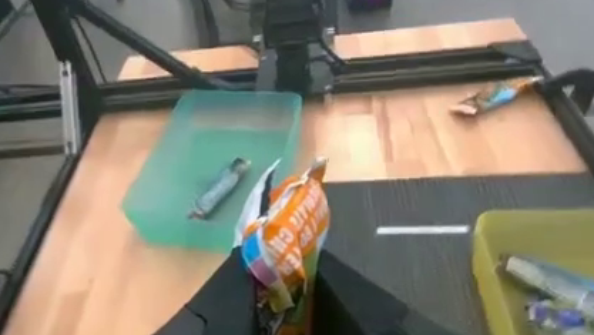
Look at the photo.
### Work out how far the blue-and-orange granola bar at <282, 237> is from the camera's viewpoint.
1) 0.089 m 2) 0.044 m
1)

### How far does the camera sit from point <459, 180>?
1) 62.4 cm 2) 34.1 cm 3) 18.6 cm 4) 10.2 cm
1)

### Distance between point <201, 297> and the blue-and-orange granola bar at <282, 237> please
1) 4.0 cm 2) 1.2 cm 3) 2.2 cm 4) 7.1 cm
3)

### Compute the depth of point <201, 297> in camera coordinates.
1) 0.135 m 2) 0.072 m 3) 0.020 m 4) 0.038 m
2)

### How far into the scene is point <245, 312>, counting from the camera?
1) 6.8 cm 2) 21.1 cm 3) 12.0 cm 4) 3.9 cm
1)

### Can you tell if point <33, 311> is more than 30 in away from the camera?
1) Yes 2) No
2)

